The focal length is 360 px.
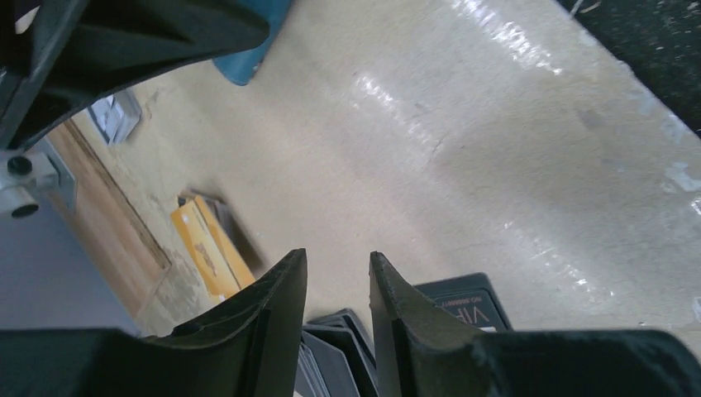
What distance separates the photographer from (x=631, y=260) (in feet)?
0.47

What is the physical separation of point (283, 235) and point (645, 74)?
8.92 inches

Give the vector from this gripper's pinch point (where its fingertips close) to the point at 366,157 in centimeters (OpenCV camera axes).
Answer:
(1.4, -4.9, 5.2)

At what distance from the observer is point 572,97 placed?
0.445ft

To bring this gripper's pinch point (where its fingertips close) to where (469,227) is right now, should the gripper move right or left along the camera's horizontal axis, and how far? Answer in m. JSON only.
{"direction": "right", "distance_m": 0.066}

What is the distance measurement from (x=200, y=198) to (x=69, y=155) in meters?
0.29

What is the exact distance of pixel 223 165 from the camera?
282mm

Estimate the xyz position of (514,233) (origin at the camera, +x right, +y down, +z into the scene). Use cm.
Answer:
(7.5, 1.5, 16.8)

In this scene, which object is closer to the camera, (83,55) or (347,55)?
(83,55)

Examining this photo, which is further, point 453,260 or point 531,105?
point 453,260

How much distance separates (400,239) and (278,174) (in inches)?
3.89

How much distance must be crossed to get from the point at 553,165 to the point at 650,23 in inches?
2.25

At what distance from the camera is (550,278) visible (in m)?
0.17

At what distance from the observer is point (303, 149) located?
22.6 centimetres

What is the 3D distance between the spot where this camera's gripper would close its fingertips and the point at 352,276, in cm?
9.8

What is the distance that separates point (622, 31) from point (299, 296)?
0.15m

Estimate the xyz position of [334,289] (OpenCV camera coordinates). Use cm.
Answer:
(-1.6, 6.4, 25.9)

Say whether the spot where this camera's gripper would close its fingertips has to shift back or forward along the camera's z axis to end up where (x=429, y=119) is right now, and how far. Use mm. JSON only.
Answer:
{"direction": "forward", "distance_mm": 24}

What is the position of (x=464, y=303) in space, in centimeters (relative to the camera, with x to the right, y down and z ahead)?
(6.0, 5.7, 19.6)

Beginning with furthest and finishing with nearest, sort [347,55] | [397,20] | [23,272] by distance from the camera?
[23,272]
[347,55]
[397,20]

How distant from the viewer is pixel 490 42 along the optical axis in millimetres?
145

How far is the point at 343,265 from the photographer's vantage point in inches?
9.59

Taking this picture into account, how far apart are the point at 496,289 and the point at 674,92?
0.11 m

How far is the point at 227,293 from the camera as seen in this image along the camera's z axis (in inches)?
12.25

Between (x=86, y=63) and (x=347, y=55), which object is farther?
(x=347, y=55)

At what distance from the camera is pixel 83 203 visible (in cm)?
47.5

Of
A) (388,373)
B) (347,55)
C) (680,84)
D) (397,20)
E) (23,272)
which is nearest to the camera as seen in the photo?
(388,373)
